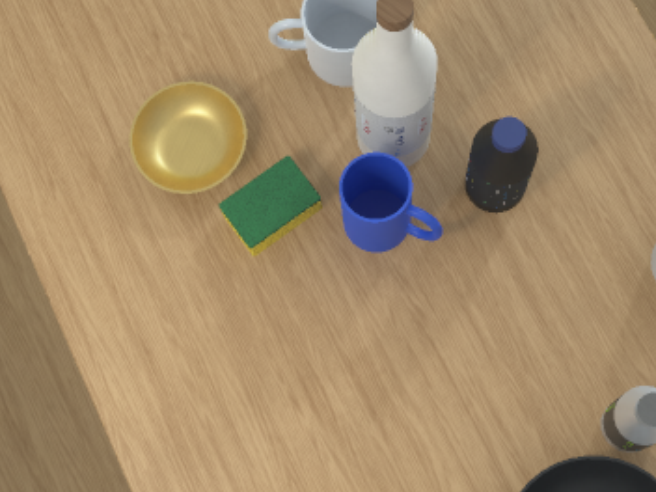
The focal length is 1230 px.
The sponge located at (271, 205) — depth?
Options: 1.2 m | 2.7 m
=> 1.2 m
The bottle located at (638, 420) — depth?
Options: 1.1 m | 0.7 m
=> 1.1 m
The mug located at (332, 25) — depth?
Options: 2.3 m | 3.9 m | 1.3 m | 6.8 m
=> 1.3 m
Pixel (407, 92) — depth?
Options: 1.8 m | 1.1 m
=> 1.1 m
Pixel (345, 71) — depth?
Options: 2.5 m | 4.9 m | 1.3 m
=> 1.3 m
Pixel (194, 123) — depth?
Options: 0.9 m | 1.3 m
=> 1.3 m
